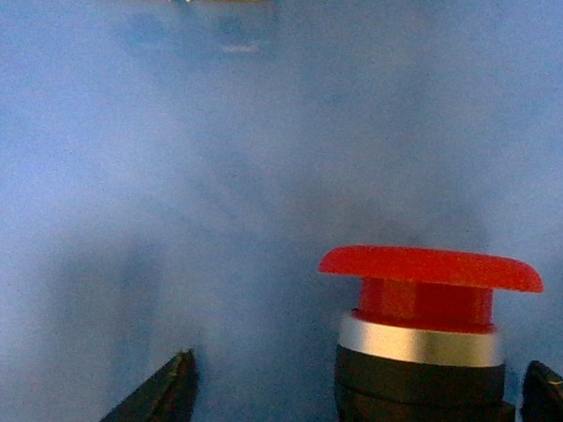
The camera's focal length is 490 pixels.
Question: The flat blue tray @ (99, 174) on the left side of the tool?
Answer: Yes

Question: How far ahead, along the approach direction, is the flat blue tray @ (99, 174) from the gripper fingers? In cm, please.
Answer: Roughly 3.0 cm

Question: Is the tool tip left of the button @ (431, 322)?
Answer: Yes

